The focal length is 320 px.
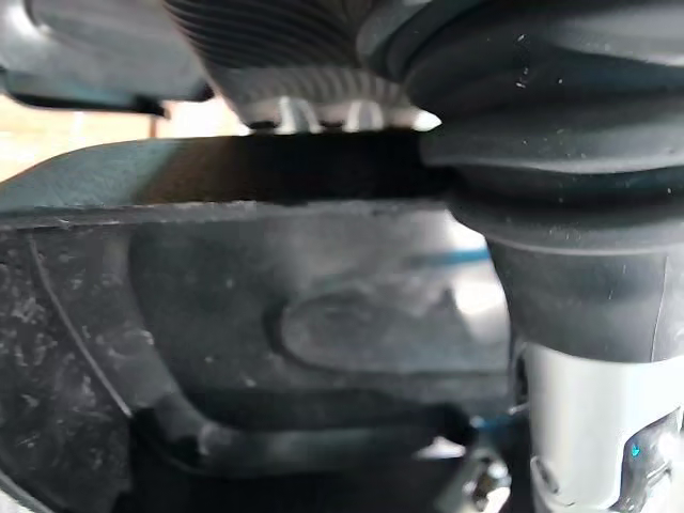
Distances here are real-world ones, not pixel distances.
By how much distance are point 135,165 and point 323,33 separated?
0.211 feet

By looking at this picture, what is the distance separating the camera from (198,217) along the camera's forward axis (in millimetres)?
82

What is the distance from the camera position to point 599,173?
0.181ft

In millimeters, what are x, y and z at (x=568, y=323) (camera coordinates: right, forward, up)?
(46, 68, -12)

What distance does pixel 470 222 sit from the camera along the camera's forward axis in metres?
0.072

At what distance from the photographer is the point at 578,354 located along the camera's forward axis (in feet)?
0.226

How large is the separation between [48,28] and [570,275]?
0.450 meters

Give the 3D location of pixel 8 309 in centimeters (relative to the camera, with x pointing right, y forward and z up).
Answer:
(-14.7, 13.7, -1.9)

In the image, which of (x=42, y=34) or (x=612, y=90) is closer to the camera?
(x=612, y=90)

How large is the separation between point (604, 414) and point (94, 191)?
142 mm

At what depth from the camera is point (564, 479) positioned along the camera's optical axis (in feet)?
0.298

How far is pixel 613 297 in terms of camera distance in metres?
0.061

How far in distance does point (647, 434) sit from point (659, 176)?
0.070 m

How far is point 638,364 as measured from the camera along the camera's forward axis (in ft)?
0.217

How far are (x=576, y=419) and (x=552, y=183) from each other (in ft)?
0.200

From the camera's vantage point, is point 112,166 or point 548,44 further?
point 112,166

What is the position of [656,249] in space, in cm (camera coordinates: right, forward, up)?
(5.0, 5.2, 0.3)

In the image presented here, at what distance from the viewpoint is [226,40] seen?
0.083 meters

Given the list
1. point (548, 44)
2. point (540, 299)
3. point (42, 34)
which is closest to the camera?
point (548, 44)

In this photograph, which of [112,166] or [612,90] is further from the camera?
[112,166]

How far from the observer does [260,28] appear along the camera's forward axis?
0.079 meters

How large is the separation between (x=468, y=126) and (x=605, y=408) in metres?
0.072

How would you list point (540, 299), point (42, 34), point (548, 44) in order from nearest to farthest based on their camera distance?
point (548, 44)
point (540, 299)
point (42, 34)
